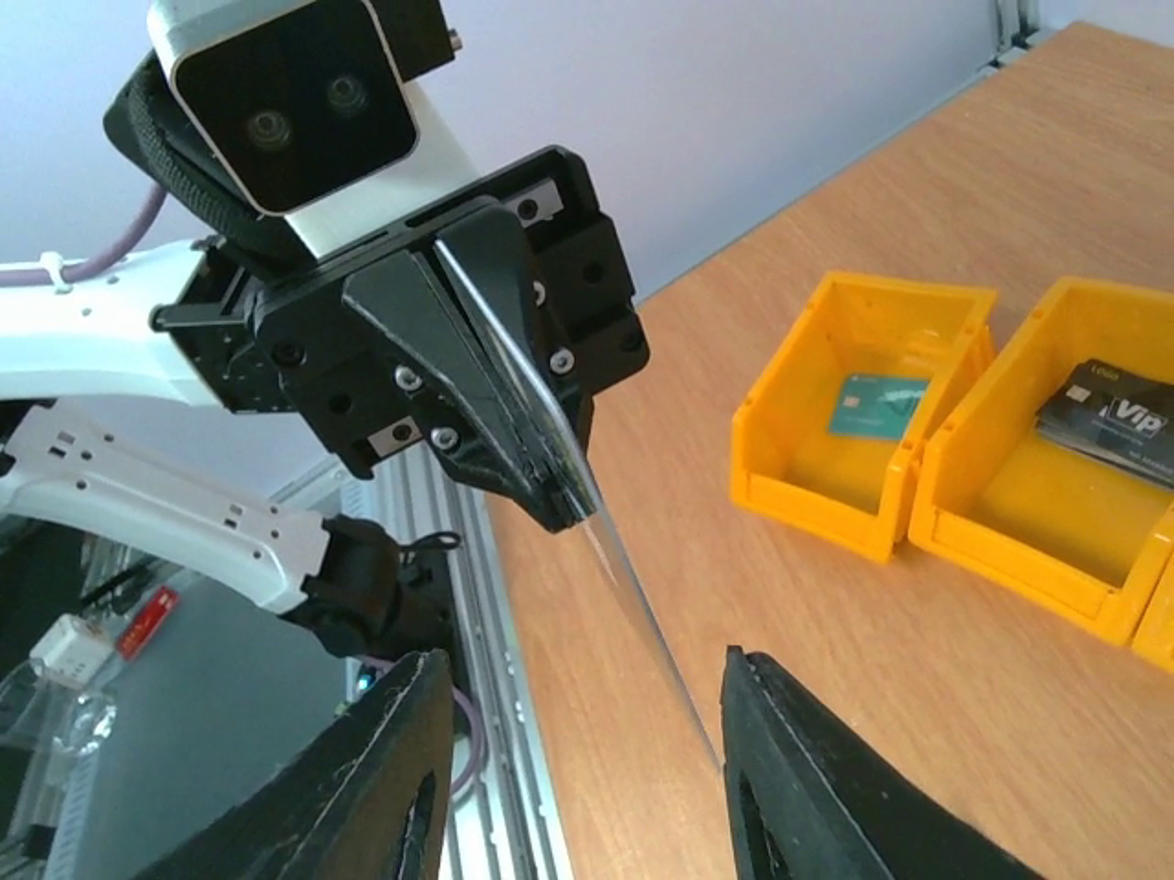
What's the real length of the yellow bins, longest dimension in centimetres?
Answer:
18.2 cm
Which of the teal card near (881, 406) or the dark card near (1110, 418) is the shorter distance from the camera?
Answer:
the dark card
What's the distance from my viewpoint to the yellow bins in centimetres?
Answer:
52.8 cm
